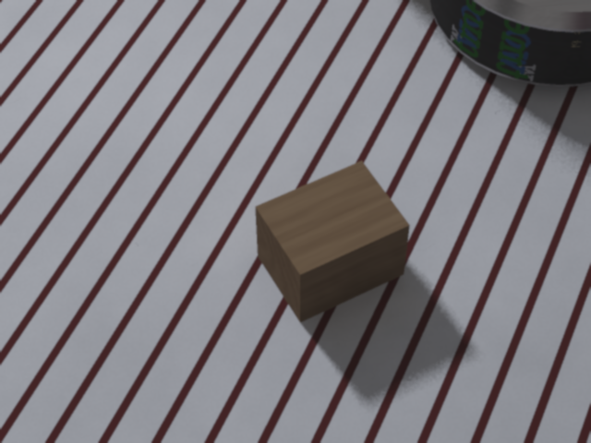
Am I right that pixel [246, 37] is closer to the camera than the block located at [331, 240], or not? True or false?
False.
Am I right that pixel [587, 394] is closer to the camera than pixel [557, 81], or not? True or false?
True.
what depth is pixel [291, 302] at
(Unit: cm) Reply in plain English.
About 37.1 cm from the camera.
